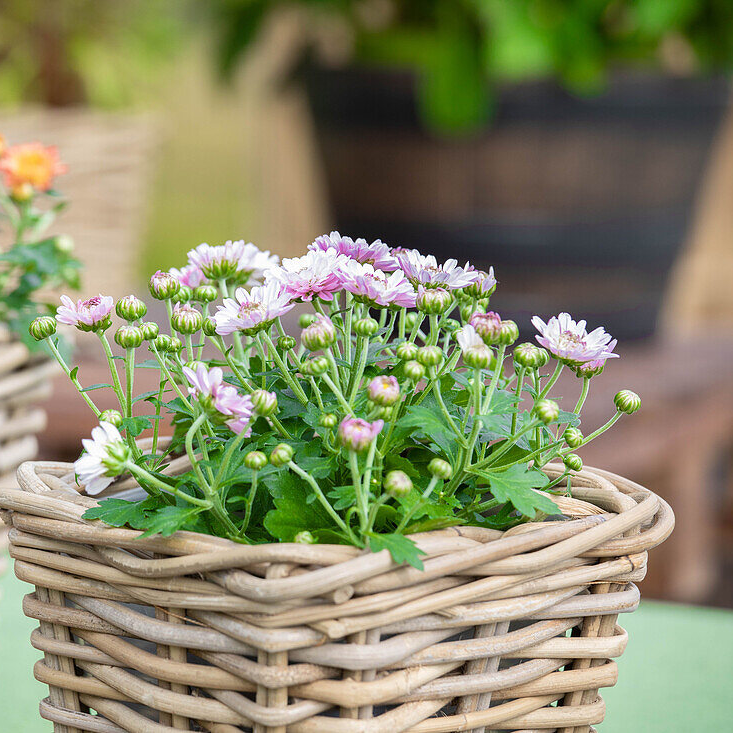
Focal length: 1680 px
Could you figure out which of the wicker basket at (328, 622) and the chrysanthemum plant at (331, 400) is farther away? chrysanthemum plant
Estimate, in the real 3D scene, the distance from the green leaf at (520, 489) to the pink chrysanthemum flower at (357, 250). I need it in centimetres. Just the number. 11.0
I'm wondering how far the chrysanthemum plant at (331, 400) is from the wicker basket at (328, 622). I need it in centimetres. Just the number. 11.0
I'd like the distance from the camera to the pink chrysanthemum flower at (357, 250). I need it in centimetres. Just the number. 62.2
